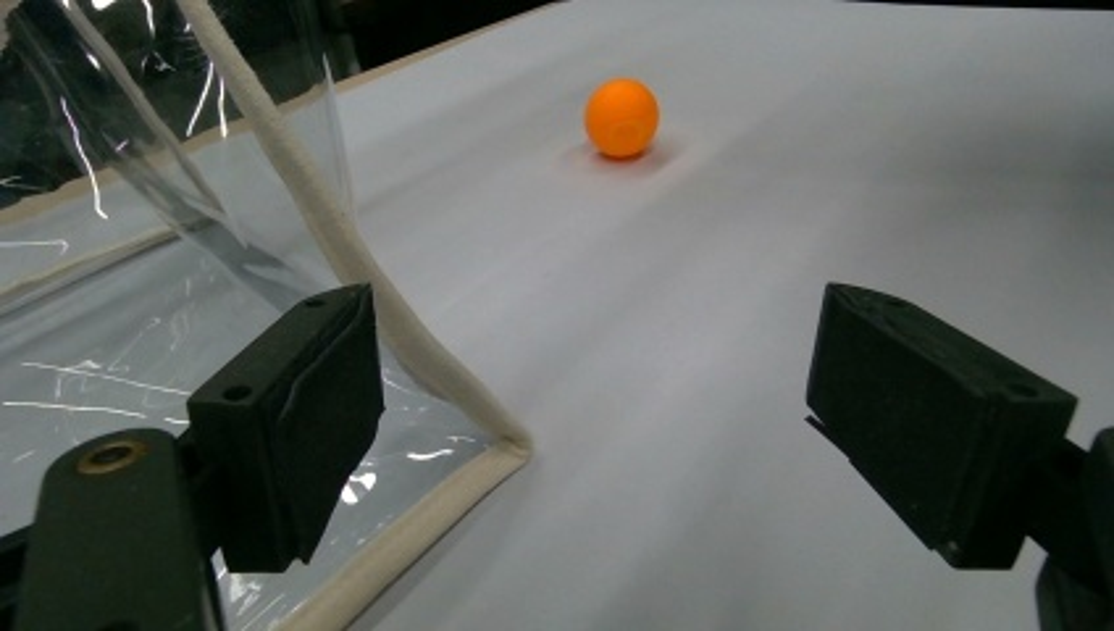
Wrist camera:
How wide does the orange ball at x=621, y=111 measure? Give it in millimeters.
Answer:
39mm
What is the depth value of the orange ball at x=621, y=111? Give it in millimeters.
Answer:
297mm
